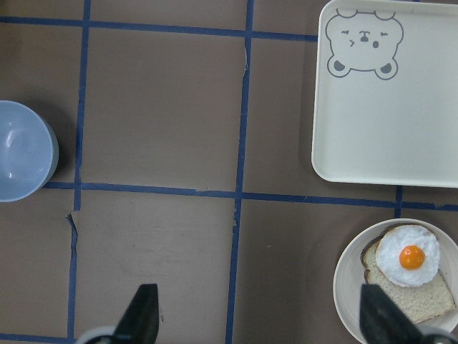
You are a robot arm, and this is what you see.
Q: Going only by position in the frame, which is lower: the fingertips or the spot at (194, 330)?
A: the spot at (194, 330)
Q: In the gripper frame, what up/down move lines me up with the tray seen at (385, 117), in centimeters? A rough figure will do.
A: 10 cm up
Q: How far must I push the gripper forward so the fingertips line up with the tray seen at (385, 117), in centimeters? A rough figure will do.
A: around 35 cm
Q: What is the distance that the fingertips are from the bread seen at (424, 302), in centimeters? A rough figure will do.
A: around 44 cm
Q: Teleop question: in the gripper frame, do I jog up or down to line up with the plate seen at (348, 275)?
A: down
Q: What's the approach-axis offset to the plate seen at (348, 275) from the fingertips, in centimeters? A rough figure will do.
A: around 32 cm
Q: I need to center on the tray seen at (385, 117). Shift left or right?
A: right
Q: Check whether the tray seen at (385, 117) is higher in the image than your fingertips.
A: yes
